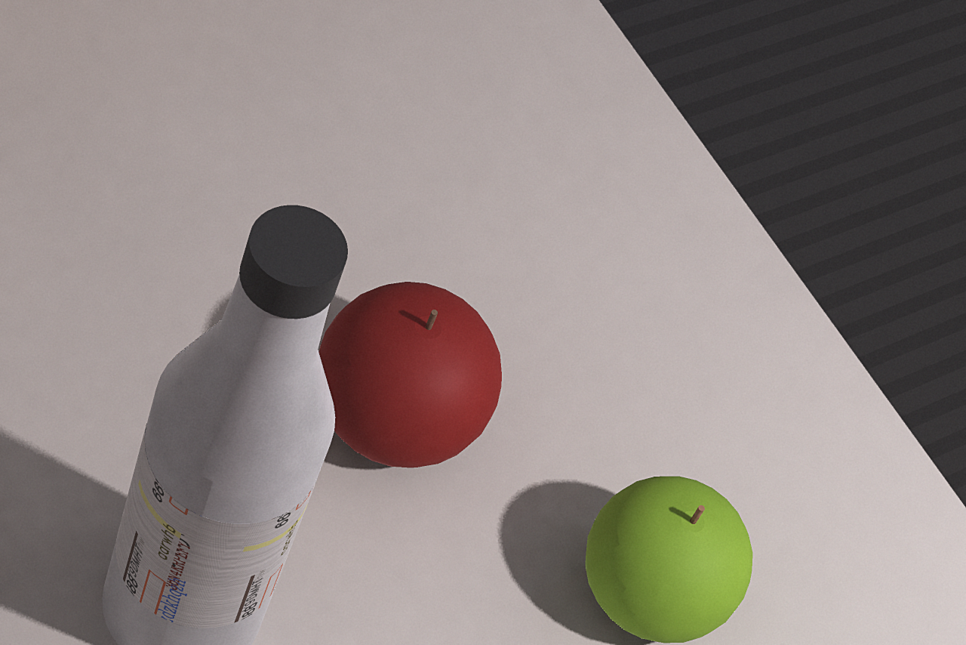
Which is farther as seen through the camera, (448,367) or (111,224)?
(111,224)

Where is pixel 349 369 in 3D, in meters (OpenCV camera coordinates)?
(-0.050, 0.018, 0.927)

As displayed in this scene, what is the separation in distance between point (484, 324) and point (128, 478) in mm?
149

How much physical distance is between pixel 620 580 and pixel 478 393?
0.089 m

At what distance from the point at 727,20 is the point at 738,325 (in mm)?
1290

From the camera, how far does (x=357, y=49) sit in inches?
42.87

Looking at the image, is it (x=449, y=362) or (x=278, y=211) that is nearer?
(x=278, y=211)

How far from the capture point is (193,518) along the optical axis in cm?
80.6

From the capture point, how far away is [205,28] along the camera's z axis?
1.074m

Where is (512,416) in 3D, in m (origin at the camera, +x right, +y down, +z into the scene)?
(0.012, 0.038, 0.998)

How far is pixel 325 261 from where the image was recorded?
729 millimetres

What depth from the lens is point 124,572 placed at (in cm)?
86.5

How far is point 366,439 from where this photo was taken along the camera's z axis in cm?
93.4

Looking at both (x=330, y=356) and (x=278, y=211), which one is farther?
(x=330, y=356)

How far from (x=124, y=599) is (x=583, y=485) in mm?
207

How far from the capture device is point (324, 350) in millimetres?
942

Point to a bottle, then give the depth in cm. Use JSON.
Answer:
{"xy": [231, 449], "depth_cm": 77.7}

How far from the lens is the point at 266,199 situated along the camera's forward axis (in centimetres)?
102.9
